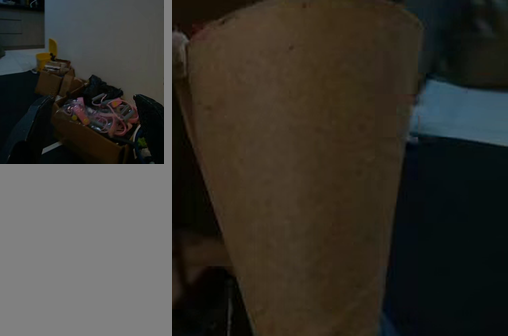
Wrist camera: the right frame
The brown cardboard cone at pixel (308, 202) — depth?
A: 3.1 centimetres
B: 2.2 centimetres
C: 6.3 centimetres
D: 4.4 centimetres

C

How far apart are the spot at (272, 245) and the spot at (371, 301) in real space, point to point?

1.4 centimetres.

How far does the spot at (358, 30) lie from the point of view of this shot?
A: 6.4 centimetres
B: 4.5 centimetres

A

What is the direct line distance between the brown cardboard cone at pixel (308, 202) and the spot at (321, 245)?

0.5 centimetres.

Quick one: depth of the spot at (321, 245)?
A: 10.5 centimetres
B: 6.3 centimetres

B

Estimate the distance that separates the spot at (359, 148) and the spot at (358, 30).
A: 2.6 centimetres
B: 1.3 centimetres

B

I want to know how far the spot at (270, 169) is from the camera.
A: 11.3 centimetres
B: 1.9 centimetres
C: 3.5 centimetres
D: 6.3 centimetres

D

